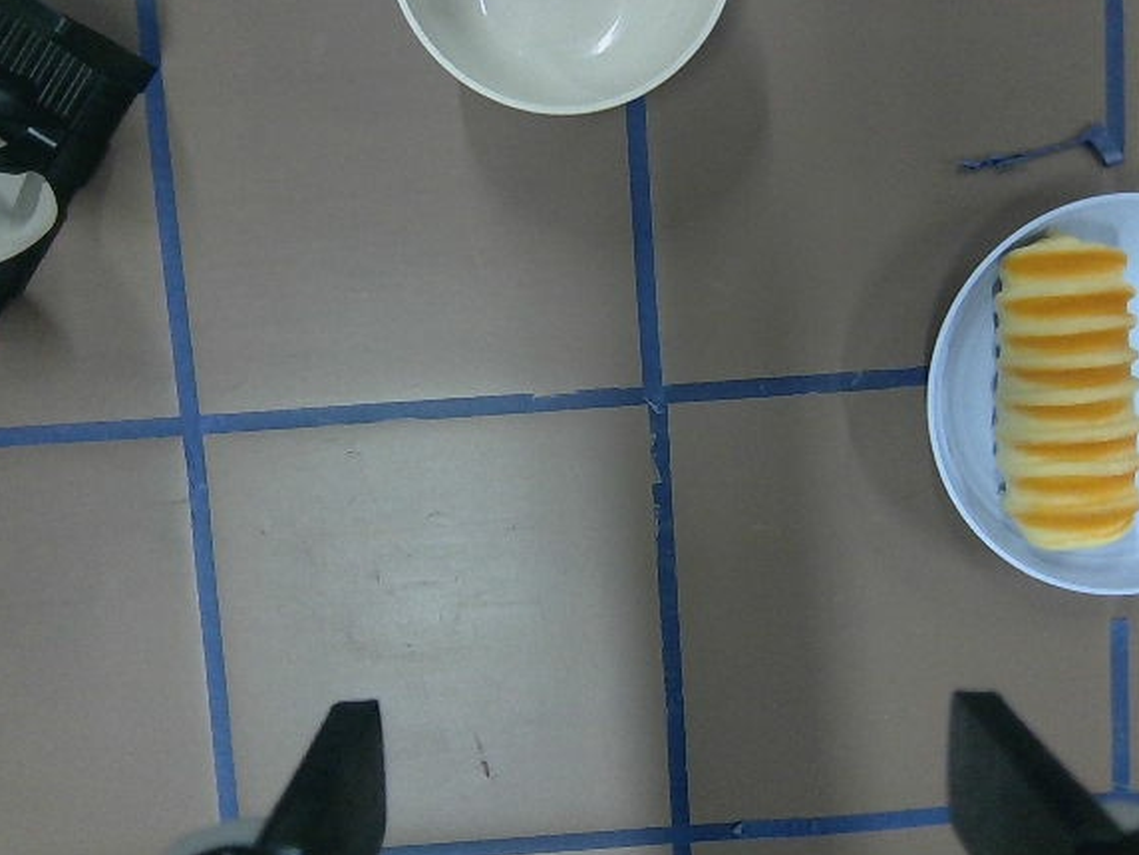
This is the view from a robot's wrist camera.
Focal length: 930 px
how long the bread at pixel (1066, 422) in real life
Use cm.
It's about 15.1 centimeters long.
